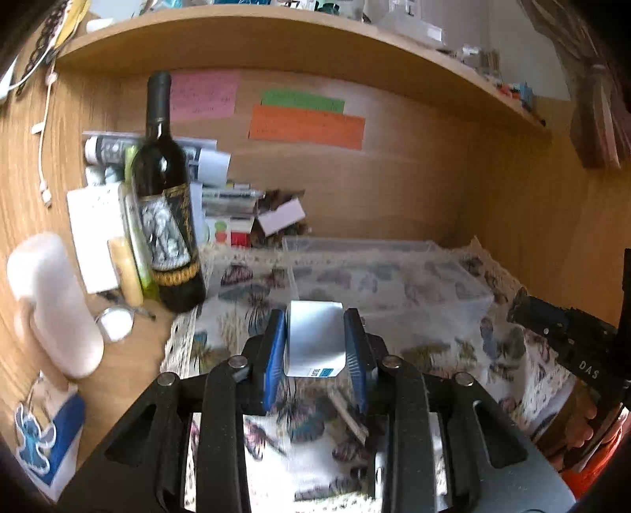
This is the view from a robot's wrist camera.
Prompt: Range to the spot at pixel [341, 248], in mm? No need to be exact. Leave out the unit.
Response: 364

Prompt: What is the depth value of the spot at pixel [255, 457], in mm? No need to be exact. Leave out the unit.
Response: 136

Prompt: The spot at pixel [223, 386] — depth, in mm? No need to be exact. Leave out the unit.
Response: 61

Prompt: does the spot at pixel [335, 333] sit further than 60 millimetres away from the lens
Response: Yes.

Prompt: Which of the spot at pixel [183, 212] and the spot at pixel [463, 341] is the camera farther from?
Response: spot at pixel [463, 341]

Prompt: Can you estimate how far the spot at pixel [463, 341] is from the spot at pixel [183, 212], in mm? No need to be exact. Leave out the unit.
Response: 388

Prompt: The spot at pixel [165, 300]: less than 400 millimetres from camera?
Response: Yes.

Prompt: I'd like to know the distance between the spot at pixel [165, 300] and the spot at pixel [335, 333]. In mm, please. No need to be exact. Leave out the unit.
Response: 250

